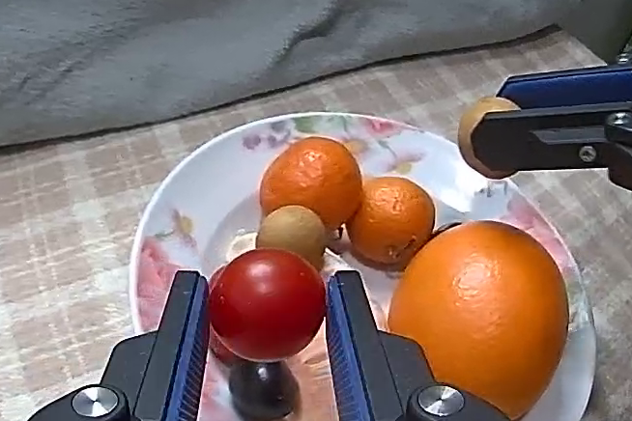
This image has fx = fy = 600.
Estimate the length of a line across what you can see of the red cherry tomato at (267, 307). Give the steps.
True size ≈ 2.5 cm
Edge pixels: (267, 249), (267, 360)
Size in the image = 360 - 249 = 111 px
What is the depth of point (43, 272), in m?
0.226
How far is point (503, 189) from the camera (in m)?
0.258
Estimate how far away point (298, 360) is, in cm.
19.2
